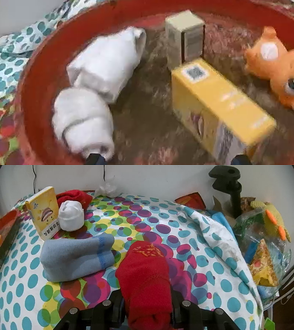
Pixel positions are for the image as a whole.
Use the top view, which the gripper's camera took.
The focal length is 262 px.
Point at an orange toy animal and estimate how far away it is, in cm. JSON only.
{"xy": [288, 71], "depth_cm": 22.0}
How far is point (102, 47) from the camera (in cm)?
23.7
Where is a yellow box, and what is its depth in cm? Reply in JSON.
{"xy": [220, 111], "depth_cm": 17.3}
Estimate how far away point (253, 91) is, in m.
0.26
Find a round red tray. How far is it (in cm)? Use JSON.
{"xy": [36, 92], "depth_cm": 24.0}
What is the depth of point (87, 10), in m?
0.31
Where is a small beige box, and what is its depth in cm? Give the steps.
Position in the image: (185, 37)
Opposite edges: (165, 40), (204, 39)
Size in pixels = sqrt((204 - 165)^2 + (40 - 39)^2) = 39 px
Physical size: about 3.7 cm
Distance = focal length * physical size / size in pixels = 262 * 3.7 / 39 = 24.9 cm
